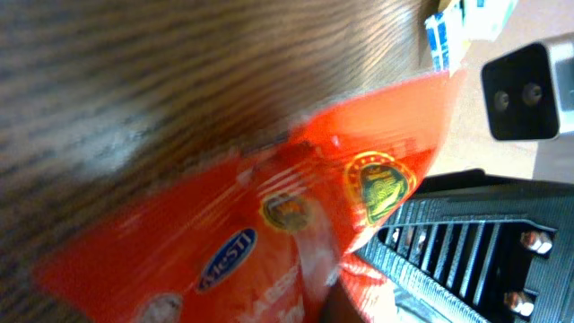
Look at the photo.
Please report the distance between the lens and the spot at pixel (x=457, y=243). 9.6 centimeters.
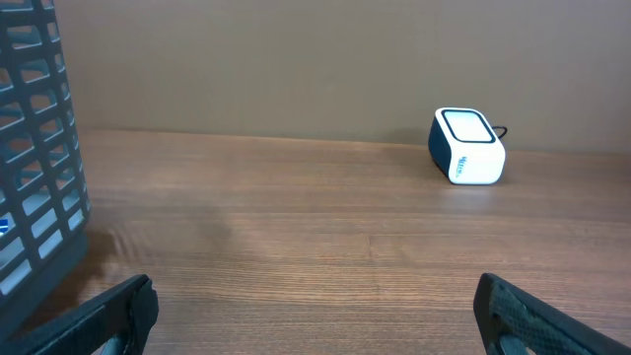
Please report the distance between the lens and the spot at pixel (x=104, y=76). 57.8 centimeters.
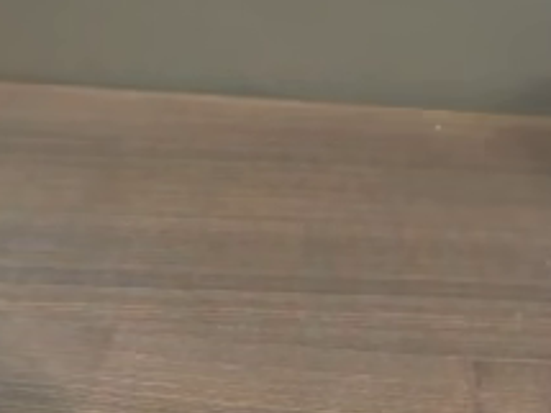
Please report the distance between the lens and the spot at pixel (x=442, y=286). 42.6 centimeters.
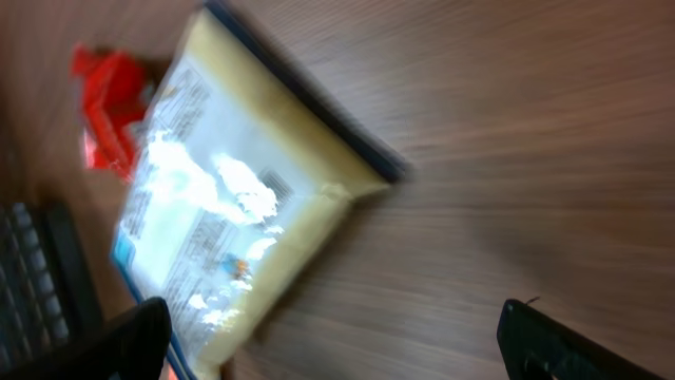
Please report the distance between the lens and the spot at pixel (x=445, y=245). 13.8 centimeters.
